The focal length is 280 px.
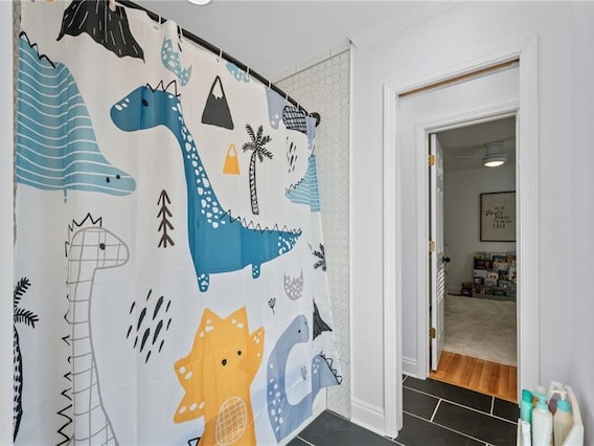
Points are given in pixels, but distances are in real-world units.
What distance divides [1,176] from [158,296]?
765 mm

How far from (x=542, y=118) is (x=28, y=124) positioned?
1.88 meters

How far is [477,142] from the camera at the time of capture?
372cm

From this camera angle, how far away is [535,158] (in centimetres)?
123

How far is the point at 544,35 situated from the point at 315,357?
1970 mm

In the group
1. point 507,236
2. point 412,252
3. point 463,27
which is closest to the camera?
point 463,27

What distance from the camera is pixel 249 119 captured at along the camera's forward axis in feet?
4.36

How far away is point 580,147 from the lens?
99 cm

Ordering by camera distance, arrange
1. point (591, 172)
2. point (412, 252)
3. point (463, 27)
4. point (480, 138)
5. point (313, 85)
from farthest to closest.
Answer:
point (480, 138), point (412, 252), point (313, 85), point (463, 27), point (591, 172)

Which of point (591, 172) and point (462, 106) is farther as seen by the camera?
point (462, 106)

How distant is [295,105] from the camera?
1677 millimetres

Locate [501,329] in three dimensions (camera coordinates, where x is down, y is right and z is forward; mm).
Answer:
(1261, 2431, 3225)

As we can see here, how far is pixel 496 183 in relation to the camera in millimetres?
4816

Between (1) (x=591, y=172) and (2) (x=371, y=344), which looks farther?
(2) (x=371, y=344)

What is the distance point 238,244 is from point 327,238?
0.82 metres

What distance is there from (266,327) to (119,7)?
132 cm

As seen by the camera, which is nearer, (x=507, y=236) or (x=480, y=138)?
(x=480, y=138)

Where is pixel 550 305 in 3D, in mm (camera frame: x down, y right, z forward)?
(363, 1123, 1192)

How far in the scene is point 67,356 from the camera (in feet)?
2.76

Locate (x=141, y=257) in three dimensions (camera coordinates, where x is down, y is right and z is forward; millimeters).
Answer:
(109, -495, 925)

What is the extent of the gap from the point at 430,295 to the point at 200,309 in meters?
2.01

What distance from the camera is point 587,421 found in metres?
0.88

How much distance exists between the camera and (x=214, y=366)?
3.71 feet
